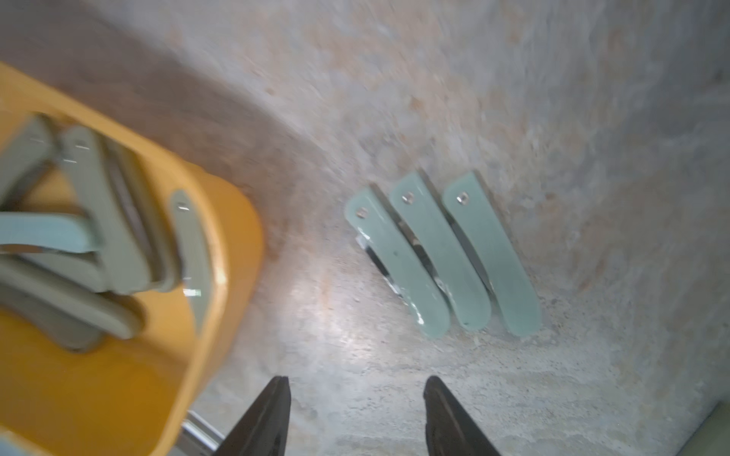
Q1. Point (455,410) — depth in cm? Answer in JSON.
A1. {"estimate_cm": 7.3}

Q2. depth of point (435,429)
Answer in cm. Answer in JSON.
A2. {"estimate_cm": 8.2}

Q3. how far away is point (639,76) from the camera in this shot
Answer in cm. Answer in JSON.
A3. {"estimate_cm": 13.9}

